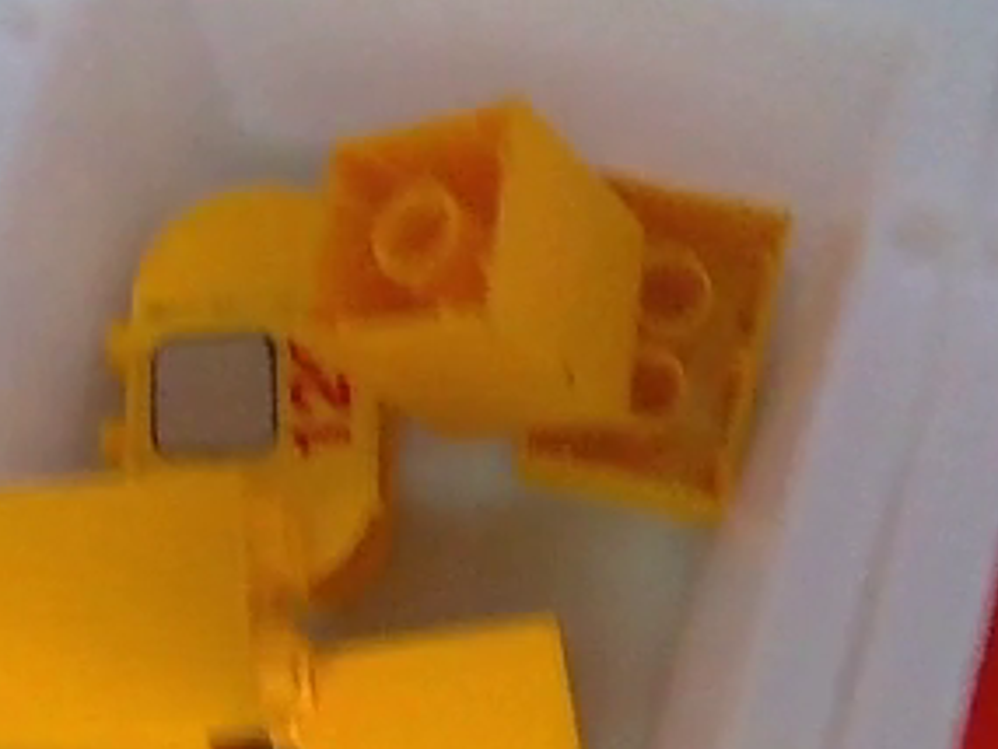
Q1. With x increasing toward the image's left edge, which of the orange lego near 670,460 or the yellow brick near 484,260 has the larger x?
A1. the yellow brick

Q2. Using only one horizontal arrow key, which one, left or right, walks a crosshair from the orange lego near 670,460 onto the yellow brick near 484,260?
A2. left

